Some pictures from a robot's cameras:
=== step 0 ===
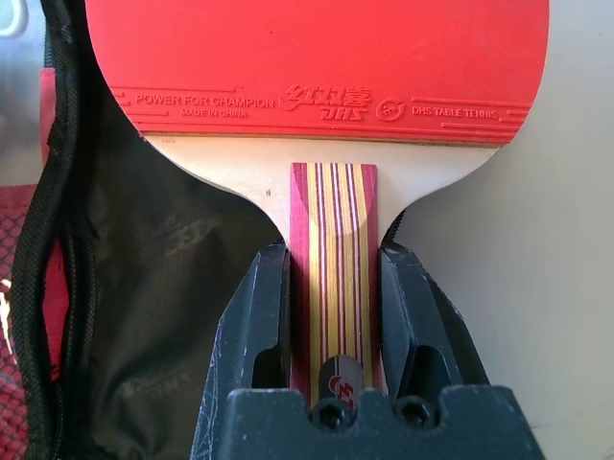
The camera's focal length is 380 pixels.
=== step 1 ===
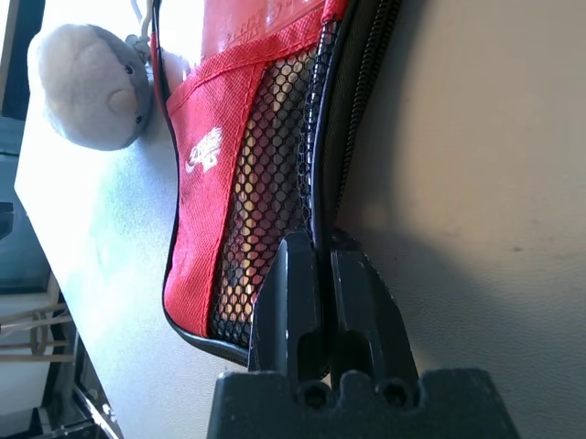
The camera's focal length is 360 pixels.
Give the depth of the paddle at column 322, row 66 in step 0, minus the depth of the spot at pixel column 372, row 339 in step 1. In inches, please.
0.8 inches
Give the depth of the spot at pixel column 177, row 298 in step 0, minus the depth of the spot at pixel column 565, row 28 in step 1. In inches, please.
3.3 inches
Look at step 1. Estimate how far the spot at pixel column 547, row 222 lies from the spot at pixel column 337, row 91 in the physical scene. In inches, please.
2.7 inches
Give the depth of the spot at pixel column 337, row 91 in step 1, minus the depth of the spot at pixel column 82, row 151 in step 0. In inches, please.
-2.3 inches
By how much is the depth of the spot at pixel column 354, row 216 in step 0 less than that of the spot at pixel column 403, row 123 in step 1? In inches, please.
0.8 inches
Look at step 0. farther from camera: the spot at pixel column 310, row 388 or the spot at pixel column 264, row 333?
the spot at pixel column 310, row 388
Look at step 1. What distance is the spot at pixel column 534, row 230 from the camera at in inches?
3.5 inches
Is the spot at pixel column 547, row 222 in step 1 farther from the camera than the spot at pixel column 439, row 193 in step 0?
no
